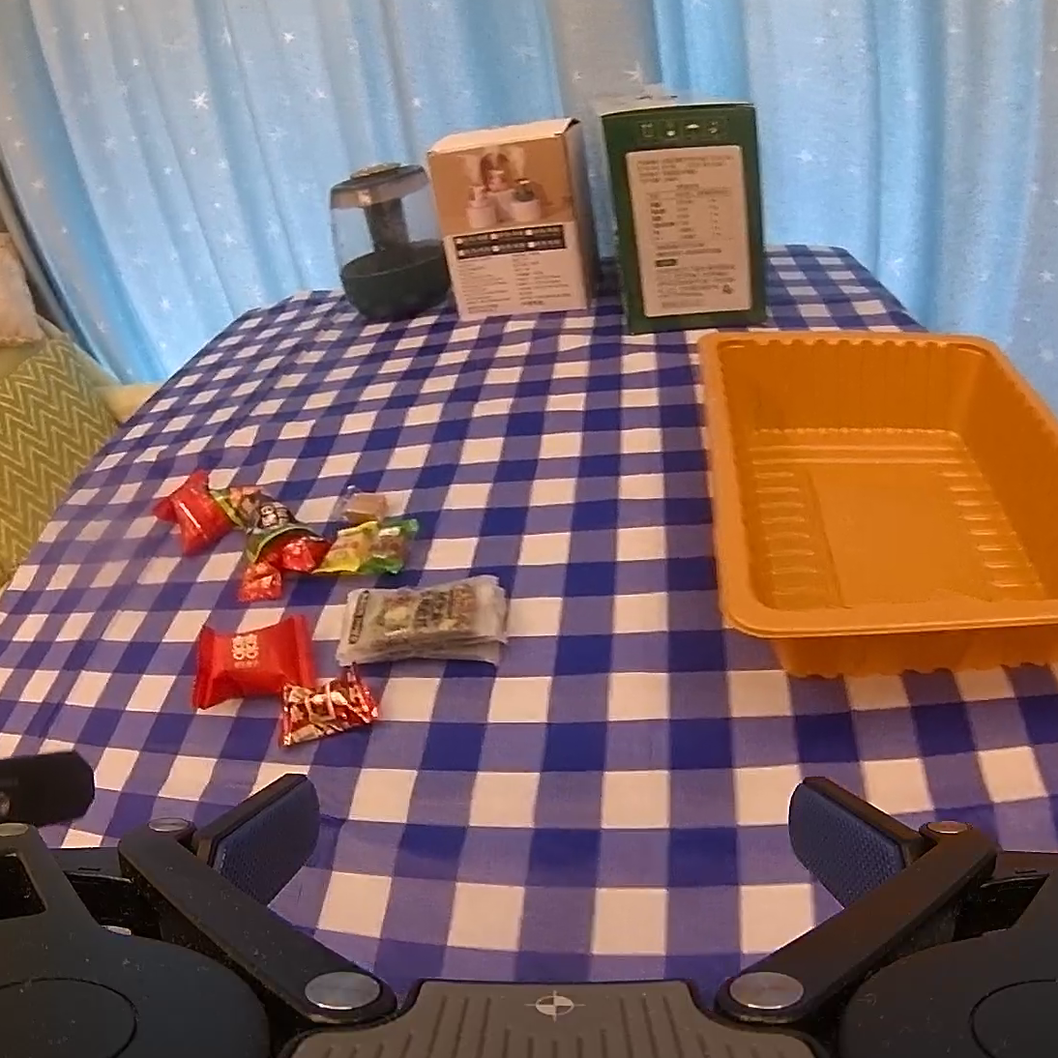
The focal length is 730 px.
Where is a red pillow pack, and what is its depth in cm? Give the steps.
Pixel: (253, 659)
Opposite edges: (247, 630), (255, 698)
Span in the image = √((255 − 247)² + (698 − 630)²) = 68 px
Physical span ≈ 3.6 cm
Distance from the camera = focal length × physical span ÷ span in the image = 730 × 3.6 ÷ 68 = 38.6 cm
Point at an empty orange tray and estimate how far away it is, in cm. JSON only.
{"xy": [924, 492], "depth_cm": 40.8}
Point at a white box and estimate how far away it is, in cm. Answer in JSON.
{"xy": [513, 231], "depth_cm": 62.6}
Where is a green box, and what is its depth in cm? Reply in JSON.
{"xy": [691, 217], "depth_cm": 53.1}
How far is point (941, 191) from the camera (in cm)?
69.6
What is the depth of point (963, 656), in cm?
29.6
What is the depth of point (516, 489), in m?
0.466
